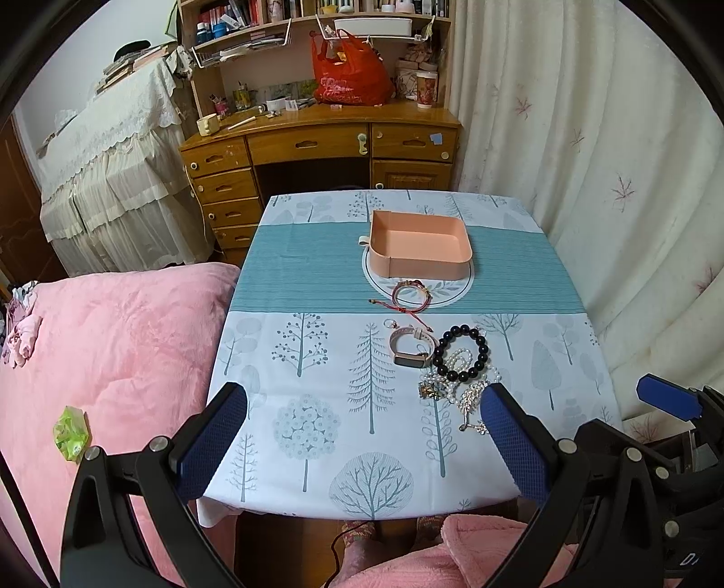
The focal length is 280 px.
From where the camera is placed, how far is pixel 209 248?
1.355m

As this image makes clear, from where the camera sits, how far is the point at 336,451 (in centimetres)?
31.1

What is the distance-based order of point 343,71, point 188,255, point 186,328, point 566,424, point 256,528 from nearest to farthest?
point 566,424, point 186,328, point 256,528, point 343,71, point 188,255

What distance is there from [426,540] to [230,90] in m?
2.153

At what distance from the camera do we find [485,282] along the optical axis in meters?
0.459

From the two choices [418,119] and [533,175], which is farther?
[418,119]

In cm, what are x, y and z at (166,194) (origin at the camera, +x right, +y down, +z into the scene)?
(-90.0, -52.1, 98.3)

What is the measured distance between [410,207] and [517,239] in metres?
0.252

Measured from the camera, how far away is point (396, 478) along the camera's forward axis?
0.288 m

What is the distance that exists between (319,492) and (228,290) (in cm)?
57.8

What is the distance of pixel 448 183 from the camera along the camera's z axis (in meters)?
1.056

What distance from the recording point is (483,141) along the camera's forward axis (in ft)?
2.379

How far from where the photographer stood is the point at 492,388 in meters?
0.101

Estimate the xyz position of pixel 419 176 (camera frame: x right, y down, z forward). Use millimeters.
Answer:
(243, -535, 1042)

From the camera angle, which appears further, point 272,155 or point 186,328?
point 272,155

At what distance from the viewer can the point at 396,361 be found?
37.0 centimetres

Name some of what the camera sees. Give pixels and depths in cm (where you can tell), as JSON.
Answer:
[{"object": "red bag", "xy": [351, 73], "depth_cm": 78.9}, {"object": "small brooch", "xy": [430, 389], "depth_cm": 35.2}, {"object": "wooden desk", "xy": [317, 145], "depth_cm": 94.3}, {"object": "pink blanket", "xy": [113, 362]}, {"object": "empty pink box", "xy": [419, 244], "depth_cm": 51.5}, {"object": "pink smart band", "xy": [410, 346]}]

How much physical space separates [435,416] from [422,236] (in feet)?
1.128
